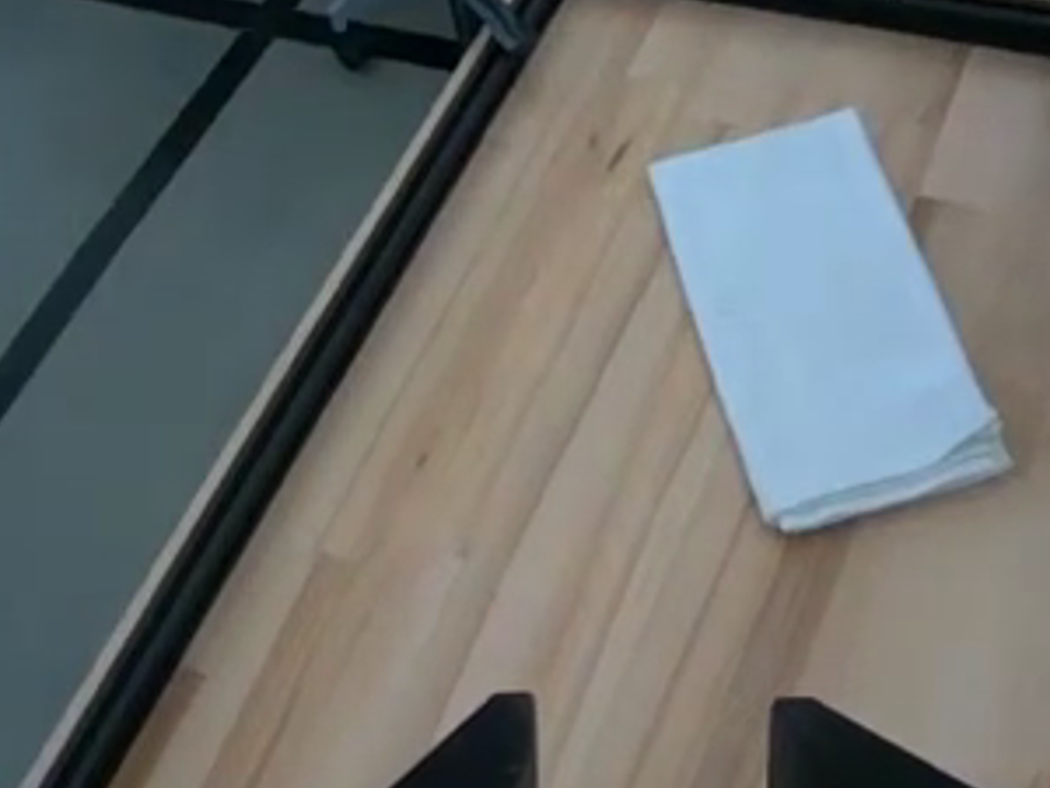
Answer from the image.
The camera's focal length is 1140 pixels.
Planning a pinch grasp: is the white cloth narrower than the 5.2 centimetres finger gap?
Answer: no
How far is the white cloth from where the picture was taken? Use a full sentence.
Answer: The scene depth at the white cloth is 53.0 centimetres.
